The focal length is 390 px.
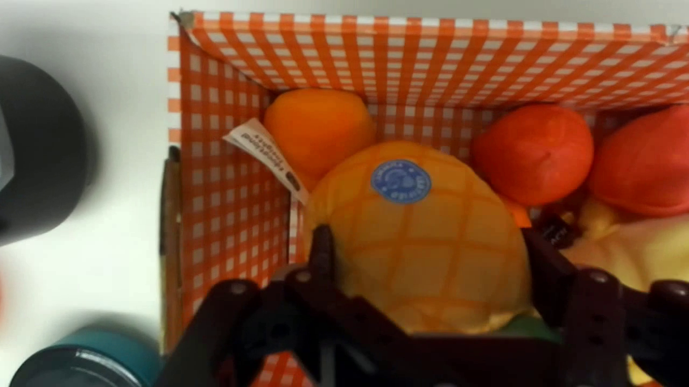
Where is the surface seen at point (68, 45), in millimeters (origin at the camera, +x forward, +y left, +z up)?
(242, 170, 91)

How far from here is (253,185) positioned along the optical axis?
19.1 cm

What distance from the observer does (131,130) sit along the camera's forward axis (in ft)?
0.81

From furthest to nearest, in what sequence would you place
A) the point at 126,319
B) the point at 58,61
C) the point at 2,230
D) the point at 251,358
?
the point at 126,319 → the point at 58,61 → the point at 2,230 → the point at 251,358

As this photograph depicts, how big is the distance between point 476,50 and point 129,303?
0.26 meters

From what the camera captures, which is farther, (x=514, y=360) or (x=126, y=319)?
(x=126, y=319)

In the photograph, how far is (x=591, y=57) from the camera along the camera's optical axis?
5.37 inches

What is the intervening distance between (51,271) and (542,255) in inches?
11.83

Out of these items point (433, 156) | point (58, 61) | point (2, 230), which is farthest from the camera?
point (58, 61)

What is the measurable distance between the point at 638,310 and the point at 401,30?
103 millimetres

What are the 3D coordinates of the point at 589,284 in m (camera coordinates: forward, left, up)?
(0.113, -0.070, -0.026)

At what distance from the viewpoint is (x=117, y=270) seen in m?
0.26

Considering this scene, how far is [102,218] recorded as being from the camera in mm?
258

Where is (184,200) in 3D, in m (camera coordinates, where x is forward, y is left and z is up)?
(0.145, 0.059, -0.002)

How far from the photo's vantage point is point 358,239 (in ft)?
0.47

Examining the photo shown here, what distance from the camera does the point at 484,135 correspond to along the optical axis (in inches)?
7.93

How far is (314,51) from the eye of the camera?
148 mm

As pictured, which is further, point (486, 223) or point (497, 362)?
point (486, 223)

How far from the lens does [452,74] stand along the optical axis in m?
0.16

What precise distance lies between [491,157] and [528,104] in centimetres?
3.3

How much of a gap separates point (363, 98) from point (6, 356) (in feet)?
1.02

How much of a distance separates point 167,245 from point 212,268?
32mm

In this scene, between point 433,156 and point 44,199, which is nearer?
point 433,156
